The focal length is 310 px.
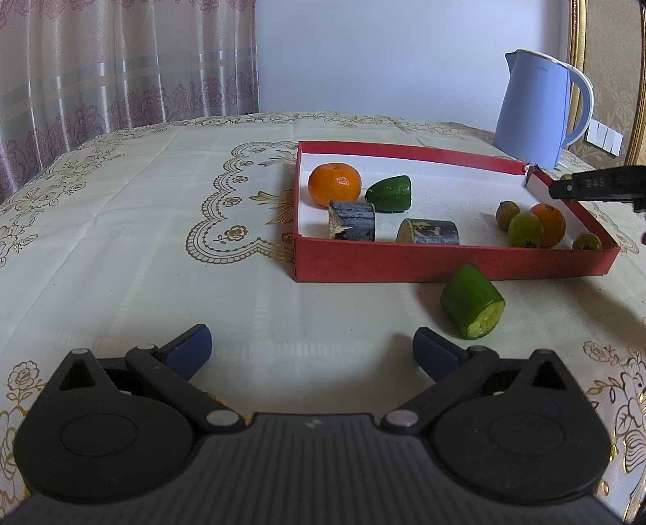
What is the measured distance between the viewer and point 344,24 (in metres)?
0.89

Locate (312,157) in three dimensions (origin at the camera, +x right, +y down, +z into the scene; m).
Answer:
(-0.011, -0.112, 0.314)

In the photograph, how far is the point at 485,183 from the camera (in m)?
0.34

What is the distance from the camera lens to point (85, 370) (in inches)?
2.75

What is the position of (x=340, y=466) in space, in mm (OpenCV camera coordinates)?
(3, 37, 47)

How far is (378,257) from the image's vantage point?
0.572ft

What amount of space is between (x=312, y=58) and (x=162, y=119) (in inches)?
24.60

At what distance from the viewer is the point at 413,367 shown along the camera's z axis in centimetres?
14.3

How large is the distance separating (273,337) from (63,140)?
0.83 meters

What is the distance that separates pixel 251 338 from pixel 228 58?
1.23 metres

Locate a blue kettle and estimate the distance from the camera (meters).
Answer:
[541,109], 0.412 meters

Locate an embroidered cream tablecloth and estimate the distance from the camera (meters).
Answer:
(136,241), 0.213 meters

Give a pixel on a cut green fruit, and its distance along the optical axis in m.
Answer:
(472, 302), 0.149 m

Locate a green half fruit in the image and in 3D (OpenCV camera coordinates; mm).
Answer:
[391, 194], at (56, -56, 242)

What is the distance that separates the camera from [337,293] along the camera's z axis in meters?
0.18

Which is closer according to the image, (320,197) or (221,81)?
(320,197)

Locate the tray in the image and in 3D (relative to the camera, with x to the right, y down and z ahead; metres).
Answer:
(444, 265), at (0.075, 0.002, 0.179)

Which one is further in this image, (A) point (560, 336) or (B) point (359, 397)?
(A) point (560, 336)

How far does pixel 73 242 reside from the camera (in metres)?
0.21

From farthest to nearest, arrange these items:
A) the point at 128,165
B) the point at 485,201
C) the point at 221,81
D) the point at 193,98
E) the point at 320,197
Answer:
the point at 221,81 → the point at 193,98 → the point at 128,165 → the point at 485,201 → the point at 320,197

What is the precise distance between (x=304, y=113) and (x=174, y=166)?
0.33m

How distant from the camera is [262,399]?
126 mm
